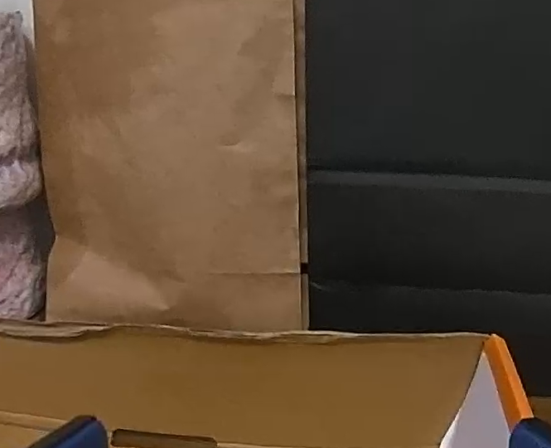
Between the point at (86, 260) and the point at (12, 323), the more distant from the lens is the point at (86, 260).
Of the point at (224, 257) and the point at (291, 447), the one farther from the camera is the point at (224, 257).
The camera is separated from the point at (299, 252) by 15.6 inches.
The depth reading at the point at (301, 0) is 15.0 inches.
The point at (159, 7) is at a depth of 15.1 inches.
